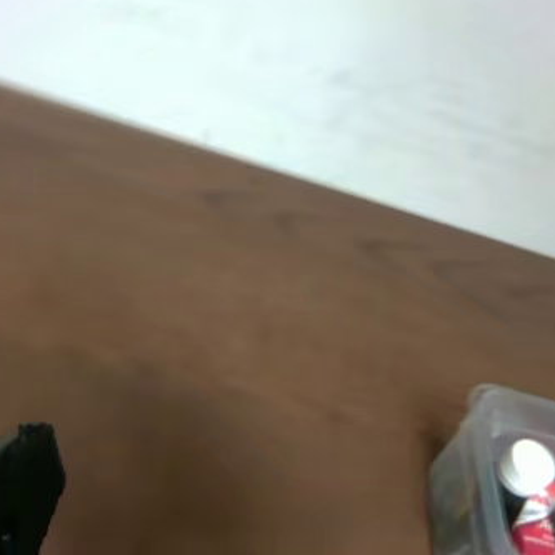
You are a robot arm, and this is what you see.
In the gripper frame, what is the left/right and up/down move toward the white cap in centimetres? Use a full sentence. To aim the arm at the white cap, jog it 13.9cm to the right and 19.4cm down.
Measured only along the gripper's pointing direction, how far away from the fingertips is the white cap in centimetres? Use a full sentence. Looking down the gripper's axis, the fingertips are behind the white cap by 17.2cm.
